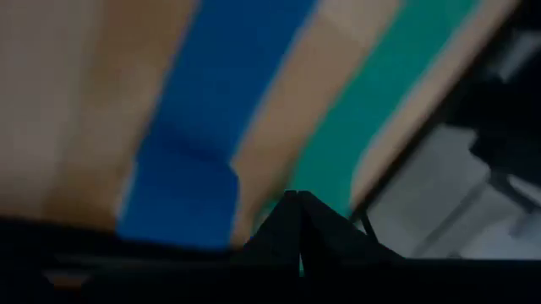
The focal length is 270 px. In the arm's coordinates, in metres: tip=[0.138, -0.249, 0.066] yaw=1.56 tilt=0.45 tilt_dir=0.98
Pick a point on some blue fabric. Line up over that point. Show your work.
Blue fabric: at (179, 212)
Spot straight below the gripper: (242, 120)
Gap right in the image ≈ -0.049 m
Gap up in the image ≈ -0.061 m
Image right, in the arm's axes = (cos(yaw), sin(yaw)) = (cos(1.56), sin(1.56)) = (0.011, 1.000)
Image up, in the arm's axes = (-sin(yaw), cos(yaw)) = (-1.000, 0.011)
Move = gap right × image right + gap up × image up = -0.049 × (0.011, 1.000) + (-0.061) × (-1.000, 0.011) = (0.060, -0.050) m
Goal = tip + move = (0.138, -0.249) + (0.060, -0.050) = (0.198, -0.299) m
Length of the move = √(0.060² + (-0.050)²) = 0.078 m
Lined up before the move (within 0.02 m)? 0.078 ≥ 0.02, so no
